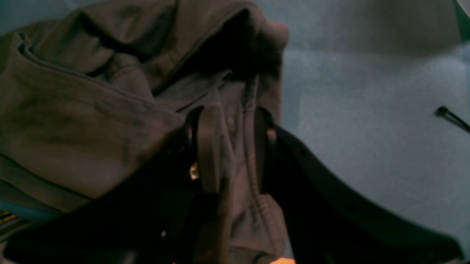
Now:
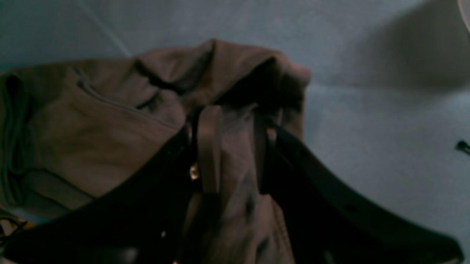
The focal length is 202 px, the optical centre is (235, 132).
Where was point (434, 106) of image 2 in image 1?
[416, 71]
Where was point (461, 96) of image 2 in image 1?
[443, 60]
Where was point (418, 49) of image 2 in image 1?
[403, 8]
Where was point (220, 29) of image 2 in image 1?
out of view
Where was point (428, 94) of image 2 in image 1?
[410, 58]
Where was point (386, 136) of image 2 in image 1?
[366, 104]
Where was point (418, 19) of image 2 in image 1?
out of view
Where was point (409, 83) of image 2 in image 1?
[392, 45]
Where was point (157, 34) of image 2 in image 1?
out of view
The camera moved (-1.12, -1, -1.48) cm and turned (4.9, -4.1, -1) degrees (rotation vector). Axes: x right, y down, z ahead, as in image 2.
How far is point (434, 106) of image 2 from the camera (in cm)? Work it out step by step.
In image 1: (416, 71)
Lens distortion: small
Corrected for the turn = (416, 71) rotated by (-4.9, 4.1, 1) degrees = (440, 89)
Parallax in y = 89 - 106 = -17 px
Pixels from centre = 89 - 132 = -43 px
Depth = (focal length * move down - pixels from centre * move ahead) / parallax = (202 * (-1) - (-43) * (-1.48)) / (-17) = (-202 - 63.64) / (-17) = -265.64 / (-17) = 15.6 cm
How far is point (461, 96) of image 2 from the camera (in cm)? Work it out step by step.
In image 1: (443, 60)
Lens distortion: too large to triangulate
Estimated depth ≈ 15.2 cm
